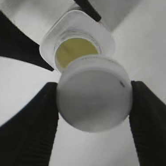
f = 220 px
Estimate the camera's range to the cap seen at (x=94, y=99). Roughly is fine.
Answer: From the viewpoint of this photo, the cap seen at (x=94, y=99) is 10 centimeters away.
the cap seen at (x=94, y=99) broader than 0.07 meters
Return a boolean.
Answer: false
